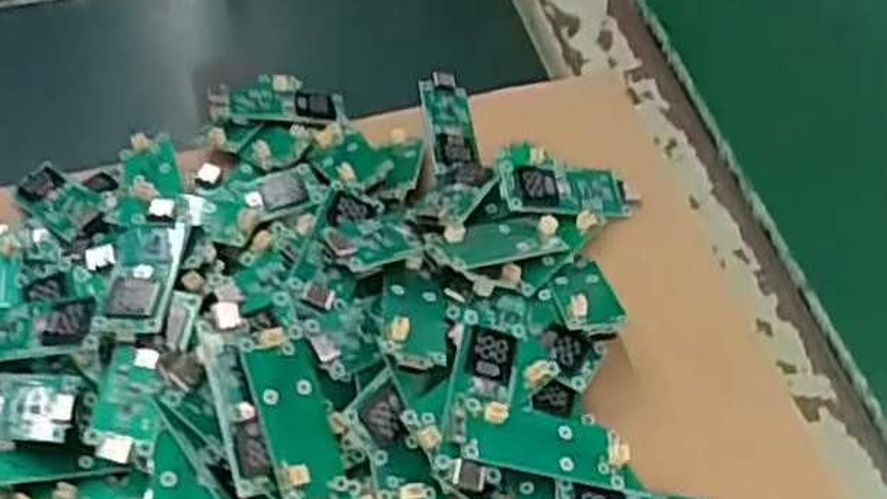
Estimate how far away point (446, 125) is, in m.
0.34
